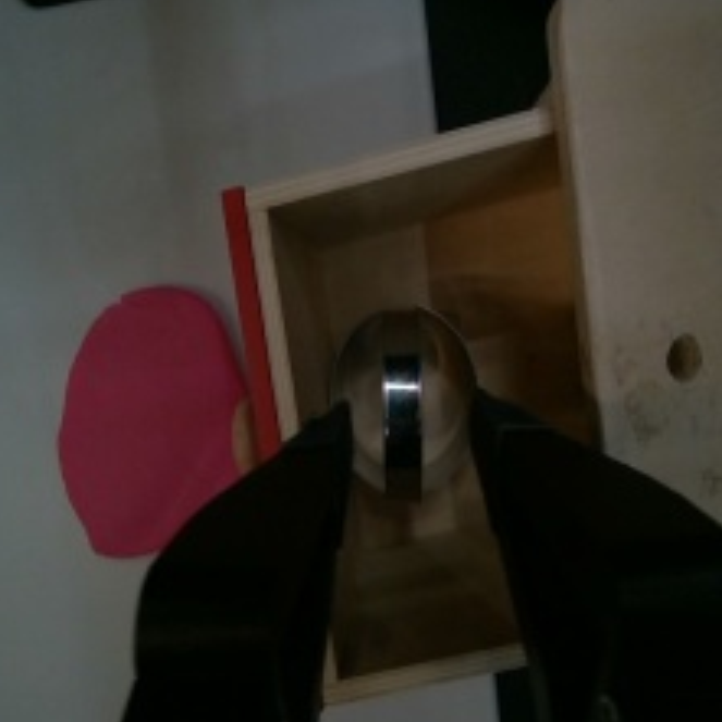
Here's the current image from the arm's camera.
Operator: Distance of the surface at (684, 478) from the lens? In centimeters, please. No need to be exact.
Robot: 12cm.
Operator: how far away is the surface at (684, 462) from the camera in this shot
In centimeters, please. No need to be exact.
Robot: 12cm.
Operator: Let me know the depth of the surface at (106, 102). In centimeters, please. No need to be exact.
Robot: 22cm.
